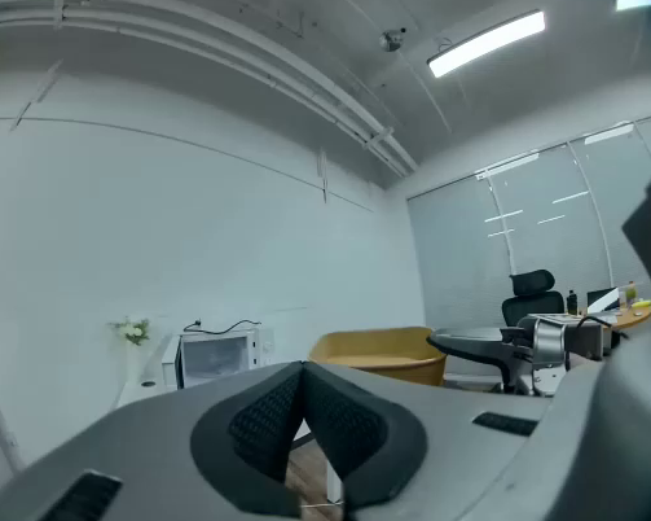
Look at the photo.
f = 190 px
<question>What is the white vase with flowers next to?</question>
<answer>The white microwave-like box</answer>
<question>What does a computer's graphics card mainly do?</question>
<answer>It processes and produces the images that are shown on the screen.</answer>
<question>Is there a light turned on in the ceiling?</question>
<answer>Yes, a bright rectangular light is on overhead.</answer>
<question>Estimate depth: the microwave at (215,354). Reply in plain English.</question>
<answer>Measured from the camera, the microwave at (215,354) is 0.76 metres away.</answer>
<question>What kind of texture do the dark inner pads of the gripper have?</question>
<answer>A fine, bumpy grid texture</answer>
